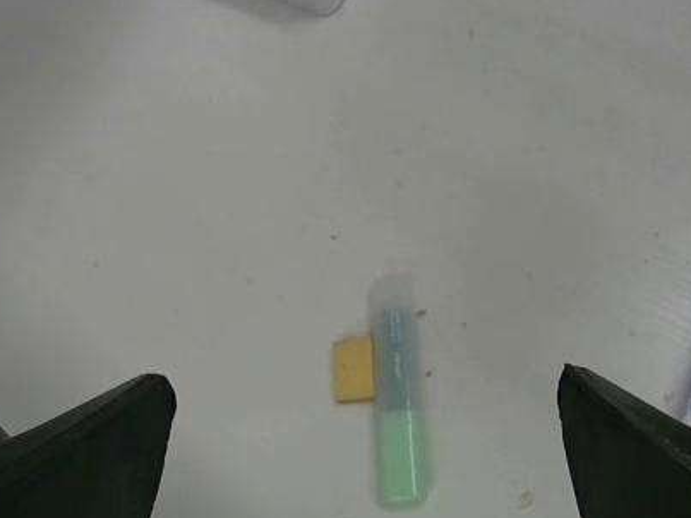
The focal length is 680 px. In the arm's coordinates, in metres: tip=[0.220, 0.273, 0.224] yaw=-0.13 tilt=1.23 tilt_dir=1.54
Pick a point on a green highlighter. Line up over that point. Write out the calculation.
Green highlighter: at (402, 419)
Going straight down, the gripper lands at: (491, 472)
Offset right in the image ≈ -0.042 m
Offset up in the image ≈ 0.026 m
Image right, in the arm's axes = (cos(yaw), sin(yaw)) = (cos(-0.13), sin(-0.13)) = (0.992, -0.130)
Image up, in the arm's axes = (-sin(yaw), cos(yaw)) = (0.130, 0.992)
Move = offset right · image right + offset up · image up = -0.042 · (0.992, -0.130) + 0.026 · (0.130, 0.992) = (-0.038, 0.031) m
Target = tip + move = (0.220, 0.273) + (-0.038, 0.031) = (0.182, 0.304) m
Distance to move = √((-0.038)² + 0.031²) = 0.049 m
Lined up before the move (within 0.02 m)? 0.049 ≥ 0.02, so no
